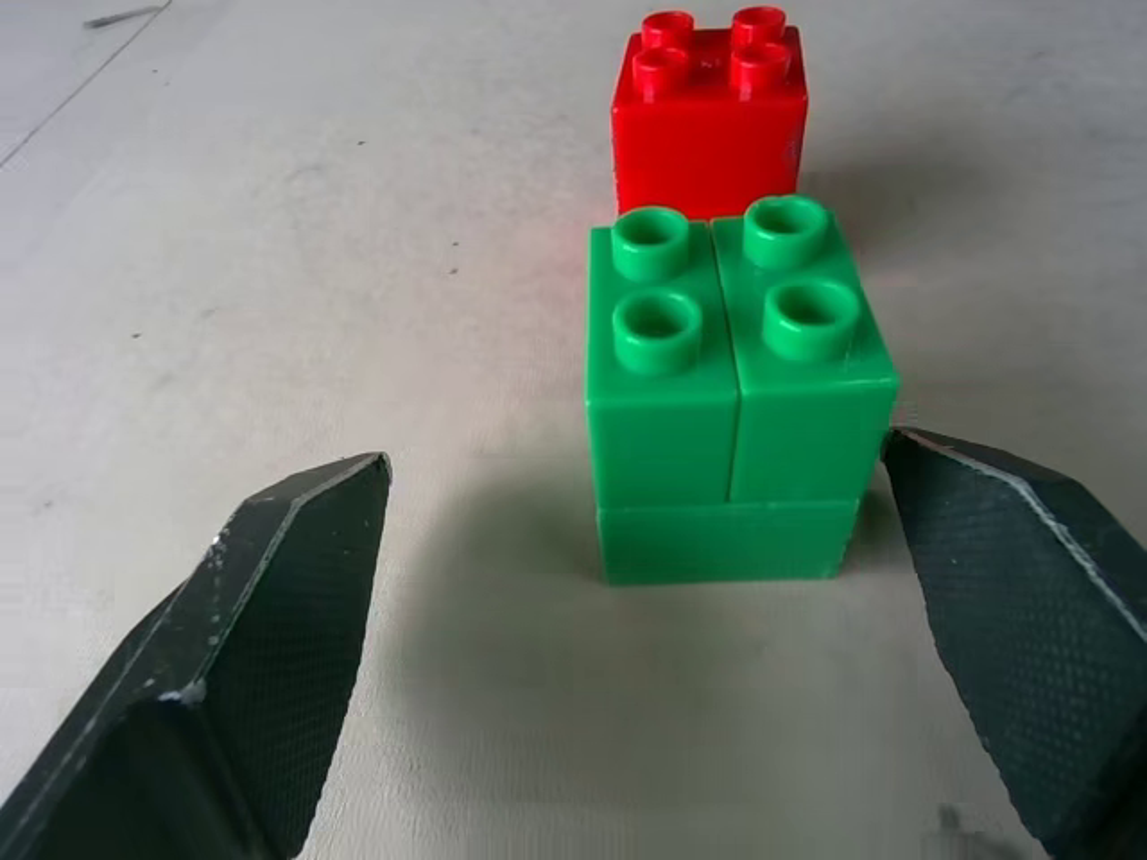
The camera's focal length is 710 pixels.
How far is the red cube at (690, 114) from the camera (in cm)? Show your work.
Actual size ≈ 3.2 cm
Edges: (611, 118), (806, 110)
Size in pixels = √((806 - 611)² + (118 - 110)²) = 195 px
Depth = focal length × actual size / size in pixels = 710 × 3.2 / 195 = 11.7 cm
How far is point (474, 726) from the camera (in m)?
0.090
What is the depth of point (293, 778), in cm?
6.8
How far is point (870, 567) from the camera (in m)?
0.099
